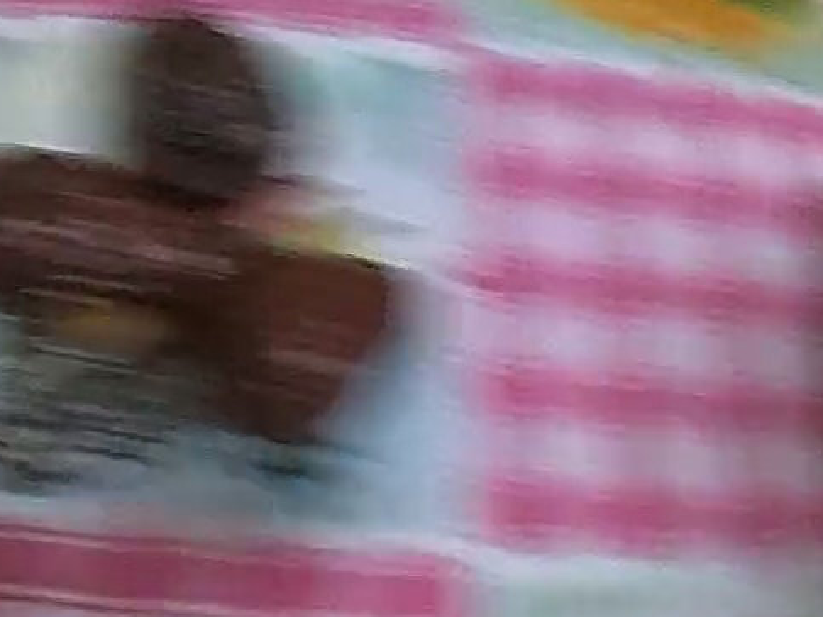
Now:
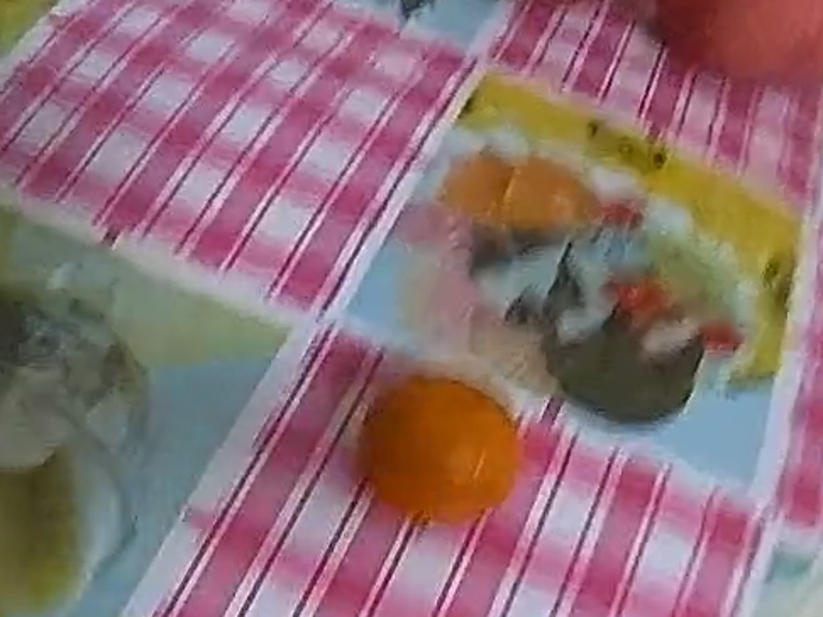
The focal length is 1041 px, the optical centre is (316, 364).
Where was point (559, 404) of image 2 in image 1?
out of view
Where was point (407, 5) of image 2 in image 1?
out of view
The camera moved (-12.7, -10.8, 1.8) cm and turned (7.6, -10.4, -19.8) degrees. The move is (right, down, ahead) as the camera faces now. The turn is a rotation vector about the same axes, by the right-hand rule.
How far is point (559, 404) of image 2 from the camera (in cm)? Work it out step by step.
Match in image 1: out of view, so can't triangulate
Estimated depth ≈ 25.4 cm
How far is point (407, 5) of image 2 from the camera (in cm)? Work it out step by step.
Match in image 1: out of view, so can't triangulate
Estimated depth ≈ 34.1 cm
